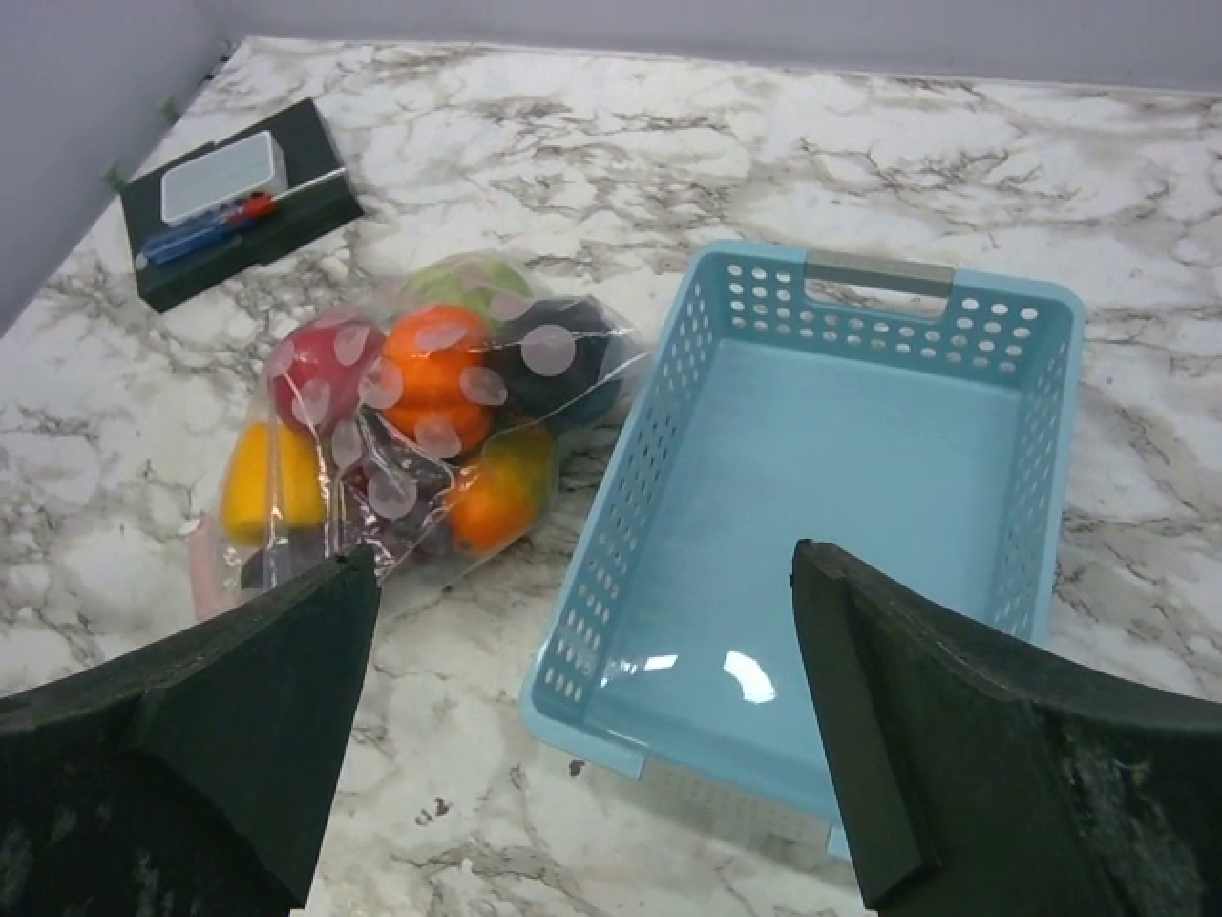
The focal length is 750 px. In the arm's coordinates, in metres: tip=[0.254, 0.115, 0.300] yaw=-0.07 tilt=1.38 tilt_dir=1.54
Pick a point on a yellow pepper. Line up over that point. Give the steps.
Yellow pepper: at (249, 507)
Going straight down, the gripper lands at: (719, 757)
Error right in the image ≈ -0.268 m
Error up in the image ≈ 0.143 m
Image right, in the arm's axes = (cos(yaw), sin(yaw)) = (cos(-0.07), sin(-0.07)) = (0.998, -0.070)
Image up, in the arm's axes = (-sin(yaw), cos(yaw)) = (0.070, 0.998)
Move = error right · image right + error up · image up = -0.268 · (0.998, -0.070) + 0.143 · (0.070, 0.998) = (-0.257, 0.161) m
Target = tip + move = (0.254, 0.115) + (-0.257, 0.161) = (-0.003, 0.276) m
Distance to move = √((-0.257)² + 0.161²) = 0.303 m
Lined up before moving (within 0.02 m)? 0.303 ≥ 0.02, so no
